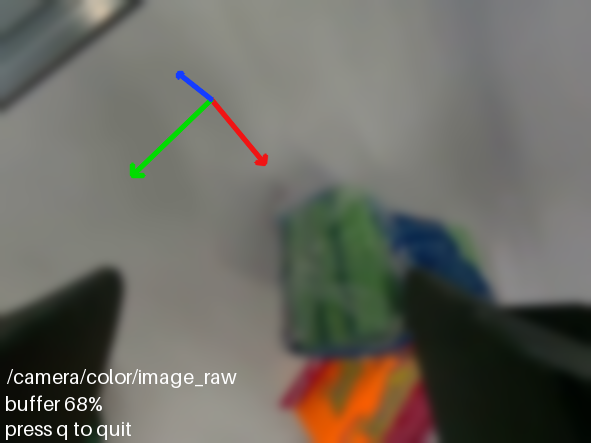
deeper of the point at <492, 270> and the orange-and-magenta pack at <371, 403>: point at <492, 270>
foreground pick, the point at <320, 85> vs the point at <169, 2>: point at <169, 2>
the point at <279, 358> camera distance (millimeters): 345
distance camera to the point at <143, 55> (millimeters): 203
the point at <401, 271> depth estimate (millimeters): 218
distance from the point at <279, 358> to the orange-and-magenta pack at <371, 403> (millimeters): 75
